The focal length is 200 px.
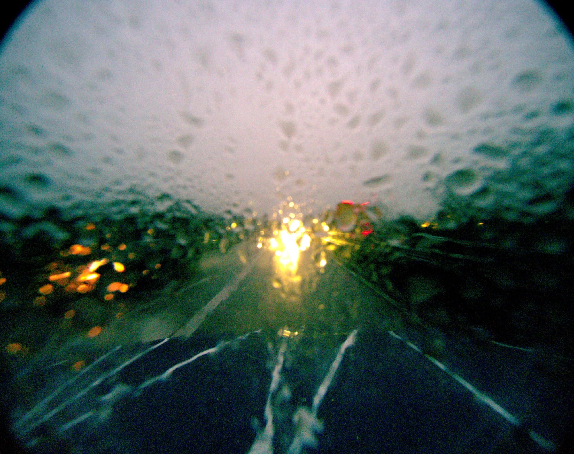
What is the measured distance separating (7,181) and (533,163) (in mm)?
49462

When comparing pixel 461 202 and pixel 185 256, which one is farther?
pixel 461 202

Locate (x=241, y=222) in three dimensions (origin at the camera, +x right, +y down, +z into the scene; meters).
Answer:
(-16.06, -2.53, 70.16)

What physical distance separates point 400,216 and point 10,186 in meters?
42.5

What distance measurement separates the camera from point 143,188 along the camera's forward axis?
192 ft

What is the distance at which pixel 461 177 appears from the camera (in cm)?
4138

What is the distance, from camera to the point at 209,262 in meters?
10.7

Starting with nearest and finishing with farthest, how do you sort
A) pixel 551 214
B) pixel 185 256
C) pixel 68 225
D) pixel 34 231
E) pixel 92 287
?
pixel 92 287 < pixel 185 256 < pixel 34 231 < pixel 68 225 < pixel 551 214

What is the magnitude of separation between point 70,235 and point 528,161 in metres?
49.0

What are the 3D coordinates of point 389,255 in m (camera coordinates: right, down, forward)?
(3.20, 0.83, 6.38)

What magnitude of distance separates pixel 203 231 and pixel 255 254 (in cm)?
1423

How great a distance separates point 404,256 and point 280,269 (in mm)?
4023

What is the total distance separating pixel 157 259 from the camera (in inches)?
259

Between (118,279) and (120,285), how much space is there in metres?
0.16

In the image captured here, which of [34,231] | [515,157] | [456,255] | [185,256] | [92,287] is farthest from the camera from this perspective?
[515,157]

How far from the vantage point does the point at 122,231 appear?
1324 cm

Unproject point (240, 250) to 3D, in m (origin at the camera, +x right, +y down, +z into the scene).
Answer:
(-3.70, 1.63, 15.75)

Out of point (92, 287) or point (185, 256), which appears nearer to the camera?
point (92, 287)

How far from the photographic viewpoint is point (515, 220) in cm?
1580

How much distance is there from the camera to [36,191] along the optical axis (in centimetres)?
1399

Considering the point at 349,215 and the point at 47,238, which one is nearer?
the point at 47,238

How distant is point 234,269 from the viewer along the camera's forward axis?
837 cm

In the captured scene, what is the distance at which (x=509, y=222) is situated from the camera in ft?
52.8
